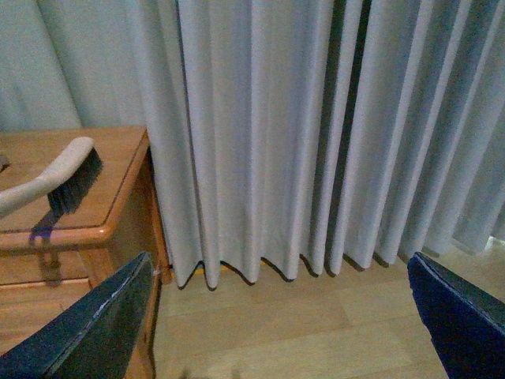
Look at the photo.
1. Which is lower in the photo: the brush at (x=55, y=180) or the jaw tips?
the jaw tips
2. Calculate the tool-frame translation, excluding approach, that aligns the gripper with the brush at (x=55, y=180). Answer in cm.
27.1 left, 12.4 down
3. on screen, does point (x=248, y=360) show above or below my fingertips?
below
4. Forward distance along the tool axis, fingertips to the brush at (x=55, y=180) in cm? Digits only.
29.1
